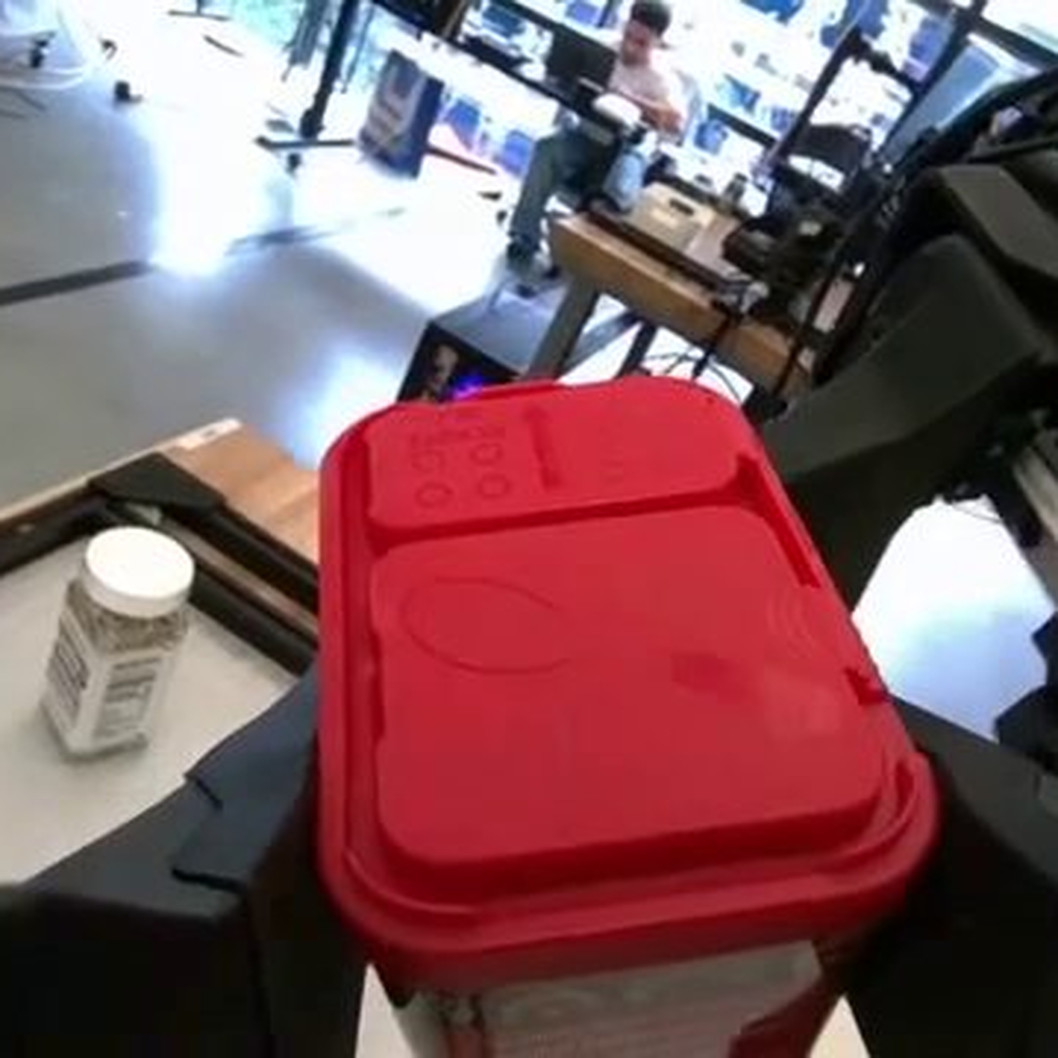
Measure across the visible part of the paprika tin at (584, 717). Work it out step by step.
Actual size ≈ 4.6 cm
Edge pixels: (318, 717), (897, 717)
Size in the image = 897 - 318 = 579 px
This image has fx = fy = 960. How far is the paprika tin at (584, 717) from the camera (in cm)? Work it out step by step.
Depth = focal length · actual size / size in the image = 960 · 4.6 / 579 = 7.6 cm
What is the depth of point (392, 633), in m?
0.080
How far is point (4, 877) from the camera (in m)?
0.387
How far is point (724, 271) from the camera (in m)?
1.746
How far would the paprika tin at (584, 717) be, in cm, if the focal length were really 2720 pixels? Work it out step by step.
Depth = focal length · actual size / size in the image = 2720 · 4.6 / 579 = 21.6 cm
